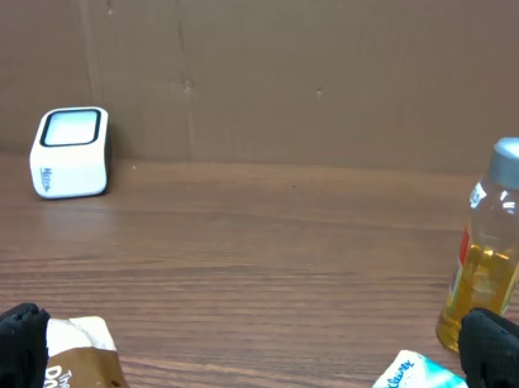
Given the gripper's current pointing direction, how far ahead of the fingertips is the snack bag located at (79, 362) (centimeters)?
Approx. 12.7 centimeters
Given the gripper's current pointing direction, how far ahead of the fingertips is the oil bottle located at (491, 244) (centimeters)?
Approx. 16.0 centimeters
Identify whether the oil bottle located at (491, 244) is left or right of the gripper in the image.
Right
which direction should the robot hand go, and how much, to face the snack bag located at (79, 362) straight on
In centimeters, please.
12.6 centimeters left, then 15.9 centimeters down
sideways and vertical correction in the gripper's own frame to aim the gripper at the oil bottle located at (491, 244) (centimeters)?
15.2 centimeters right, then 8.5 centimeters down
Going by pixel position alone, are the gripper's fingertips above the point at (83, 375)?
Yes
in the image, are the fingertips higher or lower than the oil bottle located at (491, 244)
Lower
